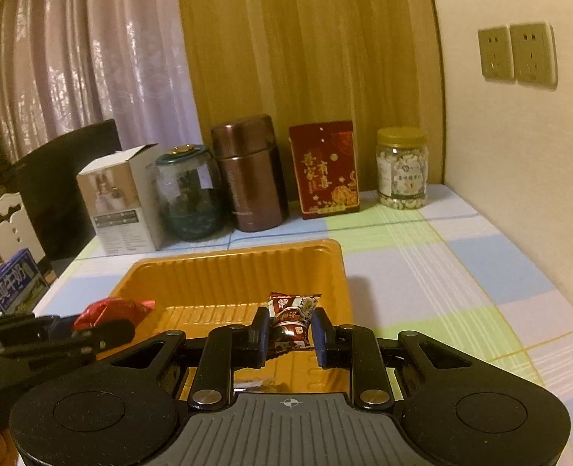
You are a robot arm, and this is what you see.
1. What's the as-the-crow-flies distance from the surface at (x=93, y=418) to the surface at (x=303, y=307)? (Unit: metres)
roughly 0.106 meters
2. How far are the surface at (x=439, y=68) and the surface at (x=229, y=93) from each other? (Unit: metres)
roughly 0.430 meters
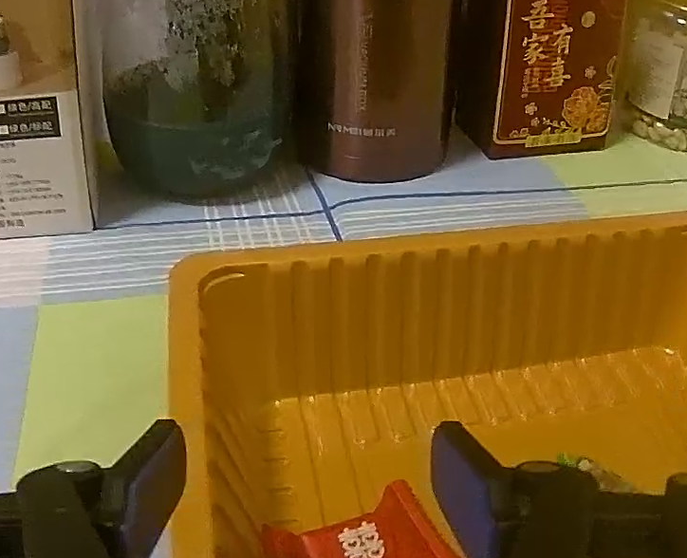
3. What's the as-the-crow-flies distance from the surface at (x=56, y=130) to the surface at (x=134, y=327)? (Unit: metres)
roughly 0.123 meters
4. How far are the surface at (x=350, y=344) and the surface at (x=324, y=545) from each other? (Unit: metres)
roughly 0.107 meters
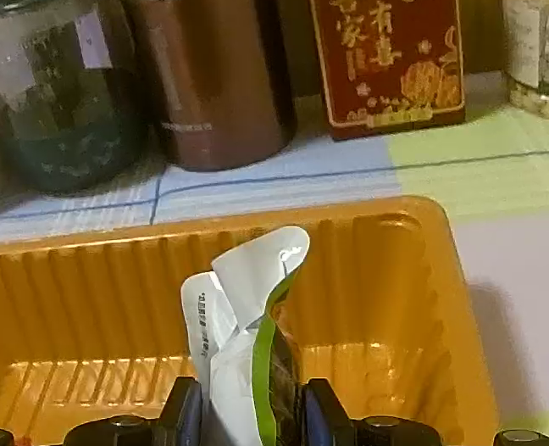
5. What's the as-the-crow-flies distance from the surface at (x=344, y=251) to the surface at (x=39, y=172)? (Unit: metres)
roughly 0.279 meters
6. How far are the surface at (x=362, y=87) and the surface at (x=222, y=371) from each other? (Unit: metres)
roughly 0.358 meters
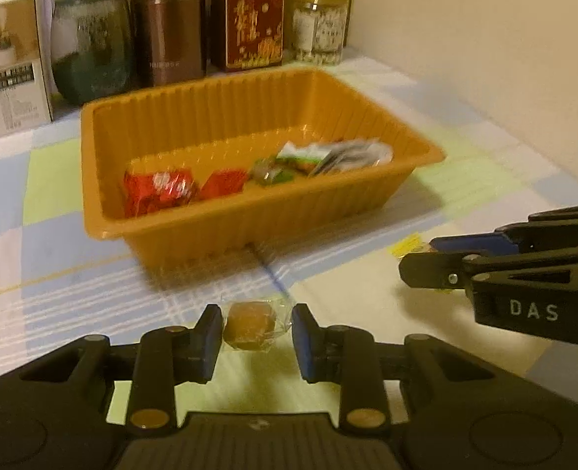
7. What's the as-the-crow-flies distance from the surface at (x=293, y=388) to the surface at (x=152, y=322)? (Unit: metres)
roughly 0.096 meters
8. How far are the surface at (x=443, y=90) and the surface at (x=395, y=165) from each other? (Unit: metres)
roughly 0.442 meters
